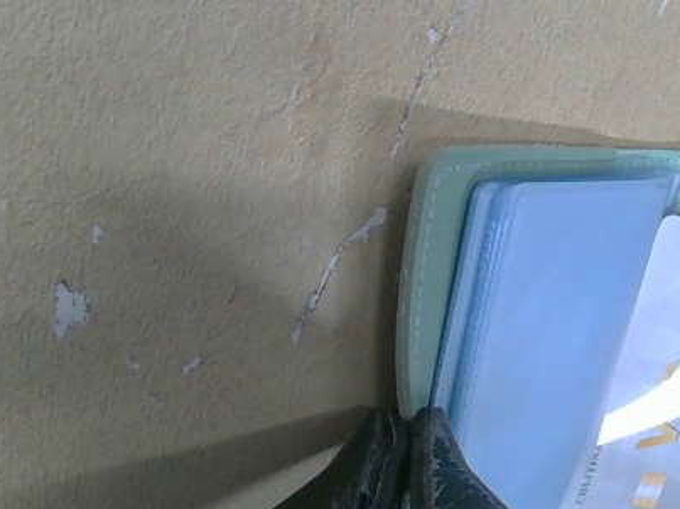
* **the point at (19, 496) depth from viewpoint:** 12.3 cm.
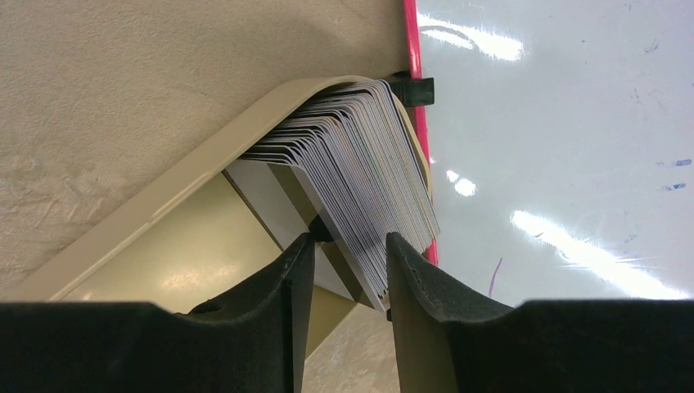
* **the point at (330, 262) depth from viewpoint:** 15.6 cm.
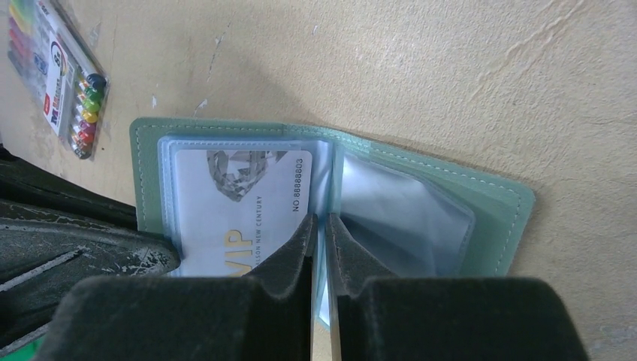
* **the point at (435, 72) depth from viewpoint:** 11.3 cm.
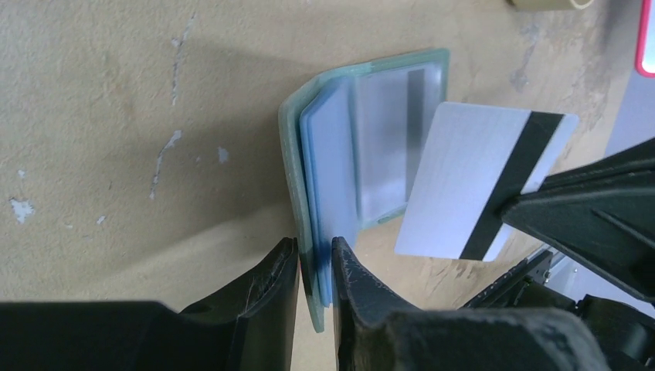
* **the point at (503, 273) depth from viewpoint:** 43.1 cm.
